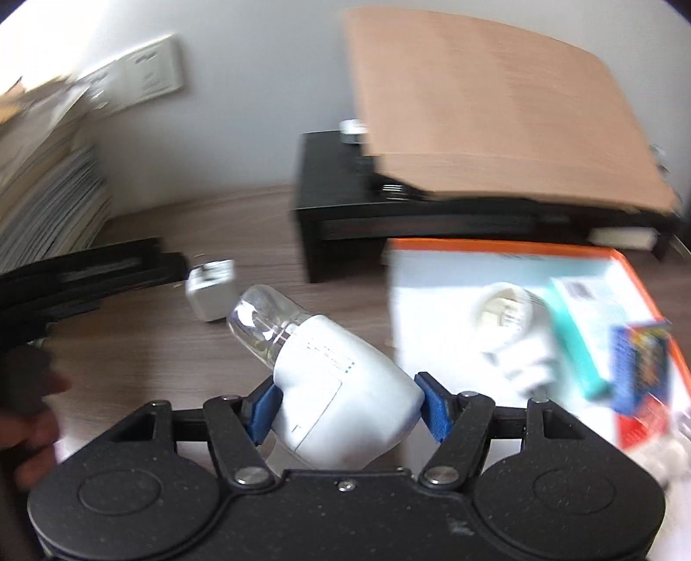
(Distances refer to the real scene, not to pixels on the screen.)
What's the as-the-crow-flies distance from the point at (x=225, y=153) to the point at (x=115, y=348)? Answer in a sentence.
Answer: As the crow flies, the point at (x=225, y=153) to the point at (x=115, y=348) is 11.4 inches.
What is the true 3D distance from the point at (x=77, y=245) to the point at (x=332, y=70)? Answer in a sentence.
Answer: Going straight from the point at (x=77, y=245) to the point at (x=332, y=70) covers 15.9 inches.
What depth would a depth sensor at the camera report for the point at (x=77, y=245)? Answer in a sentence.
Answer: The picture puts the point at (x=77, y=245) at a depth of 13.1 inches.
